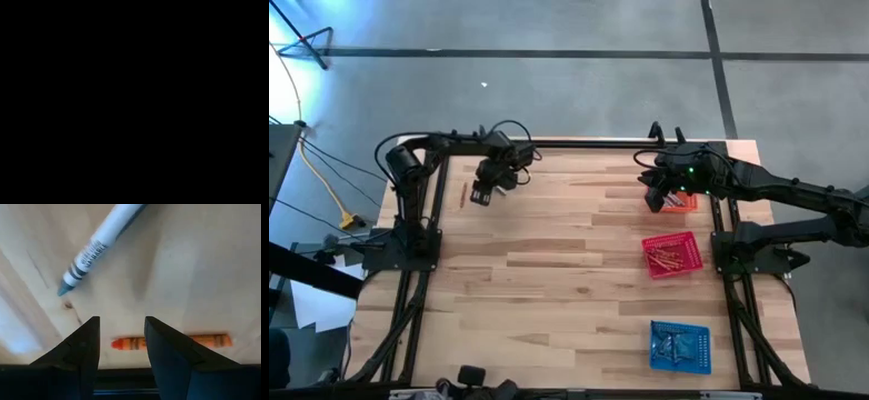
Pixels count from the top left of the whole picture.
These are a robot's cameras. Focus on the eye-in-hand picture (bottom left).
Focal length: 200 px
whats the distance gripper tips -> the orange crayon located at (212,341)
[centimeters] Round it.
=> 7 cm
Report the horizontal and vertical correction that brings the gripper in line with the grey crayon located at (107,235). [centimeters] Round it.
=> 1 cm to the left, 5 cm up
